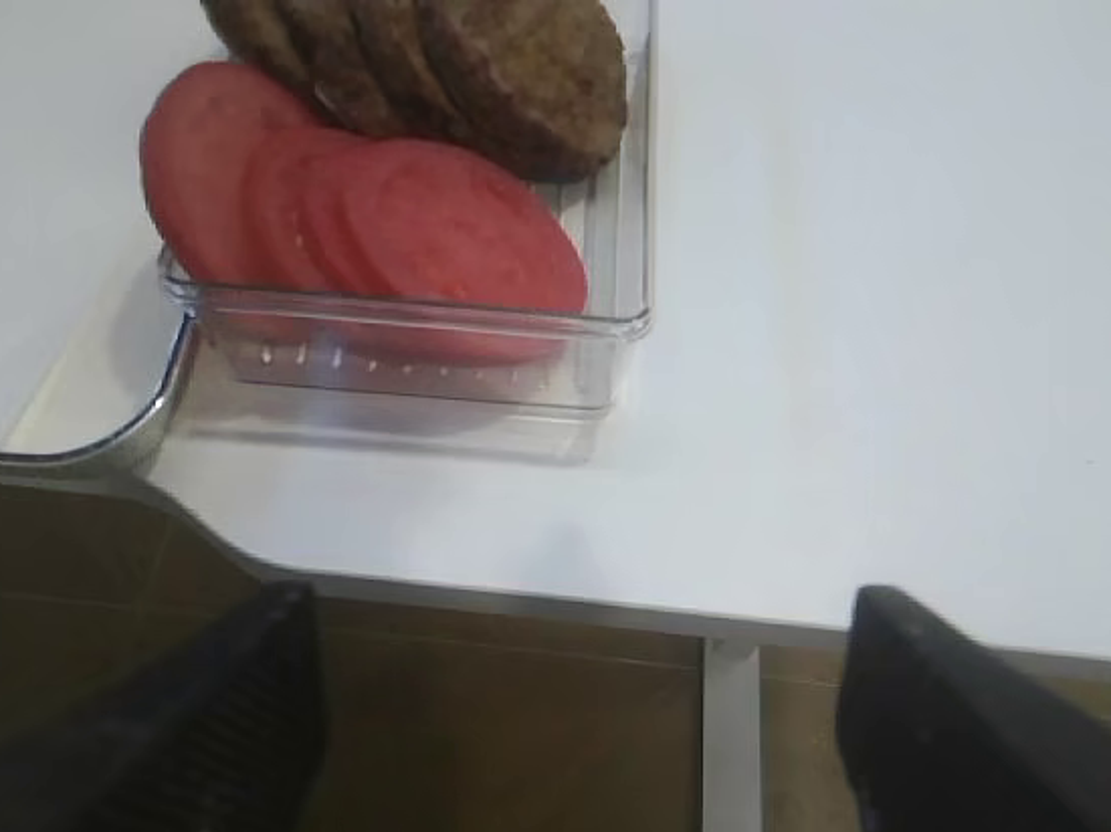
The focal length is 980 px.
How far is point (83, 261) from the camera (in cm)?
32.2
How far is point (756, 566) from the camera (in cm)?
28.9
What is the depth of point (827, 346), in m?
0.33
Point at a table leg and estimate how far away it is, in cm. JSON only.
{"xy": [730, 675], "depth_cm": 115.8}
